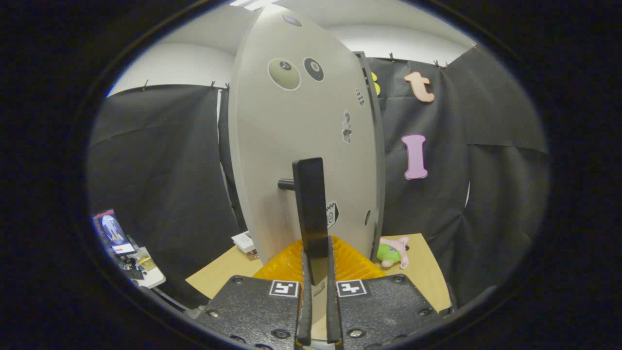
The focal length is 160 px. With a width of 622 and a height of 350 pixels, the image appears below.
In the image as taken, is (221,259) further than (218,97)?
No

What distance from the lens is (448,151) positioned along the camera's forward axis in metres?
0.679

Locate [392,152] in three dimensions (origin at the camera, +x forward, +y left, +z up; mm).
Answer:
(796, -426, 181)

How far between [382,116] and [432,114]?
1.062ft

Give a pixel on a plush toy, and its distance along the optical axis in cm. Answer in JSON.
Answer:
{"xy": [394, 252], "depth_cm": 55.9}

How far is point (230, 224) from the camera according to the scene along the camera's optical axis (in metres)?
1.088

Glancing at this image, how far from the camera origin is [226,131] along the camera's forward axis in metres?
1.023

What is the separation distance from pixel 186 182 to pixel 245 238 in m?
0.614

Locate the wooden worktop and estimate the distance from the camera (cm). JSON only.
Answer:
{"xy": [223, 272], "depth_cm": 58.6}

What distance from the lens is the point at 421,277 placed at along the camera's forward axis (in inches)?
17.37

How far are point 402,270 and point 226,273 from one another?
0.850 metres

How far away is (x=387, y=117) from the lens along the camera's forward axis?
2.499 feet

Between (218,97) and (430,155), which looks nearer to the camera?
(430,155)

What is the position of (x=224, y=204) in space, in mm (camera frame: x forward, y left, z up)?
(1061, 697, -201)

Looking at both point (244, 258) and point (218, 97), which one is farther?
point (218, 97)

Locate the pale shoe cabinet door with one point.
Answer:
(301, 146)

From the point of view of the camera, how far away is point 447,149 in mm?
682

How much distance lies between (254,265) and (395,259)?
0.691 m

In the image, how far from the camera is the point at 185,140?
0.794 metres

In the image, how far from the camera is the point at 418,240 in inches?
29.28
